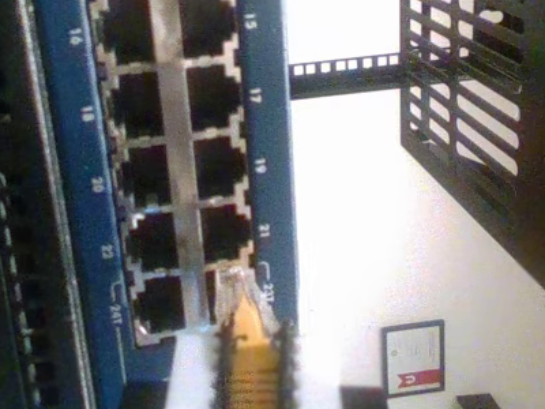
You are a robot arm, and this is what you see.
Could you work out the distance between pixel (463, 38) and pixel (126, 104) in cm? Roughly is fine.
34 centimeters
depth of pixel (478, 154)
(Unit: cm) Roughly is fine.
46 centimeters
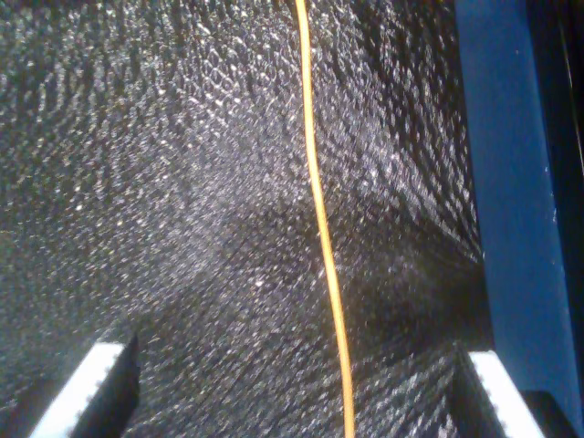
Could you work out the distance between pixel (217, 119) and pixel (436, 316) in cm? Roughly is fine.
20 centimeters
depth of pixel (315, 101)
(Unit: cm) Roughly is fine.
39 centimeters
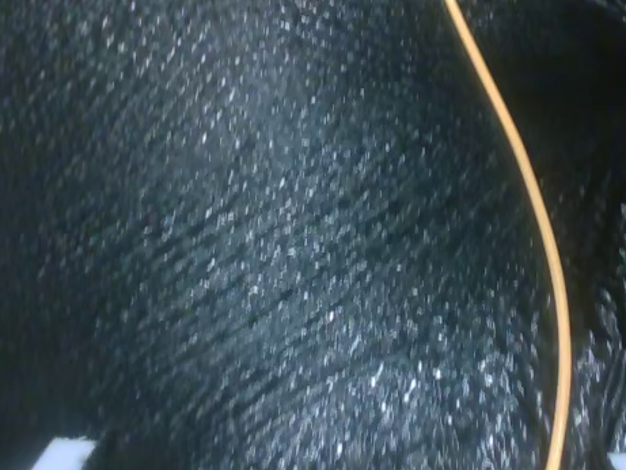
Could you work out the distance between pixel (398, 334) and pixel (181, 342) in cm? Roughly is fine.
11 centimeters
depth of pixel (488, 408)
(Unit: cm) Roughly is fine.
40 centimeters
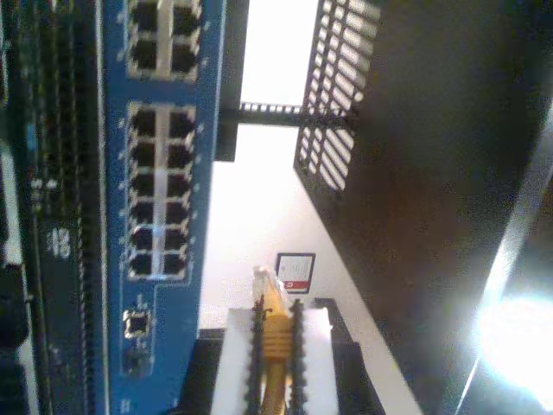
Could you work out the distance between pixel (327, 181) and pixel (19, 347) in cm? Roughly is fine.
36 centimeters
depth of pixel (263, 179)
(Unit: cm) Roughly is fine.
273 centimeters
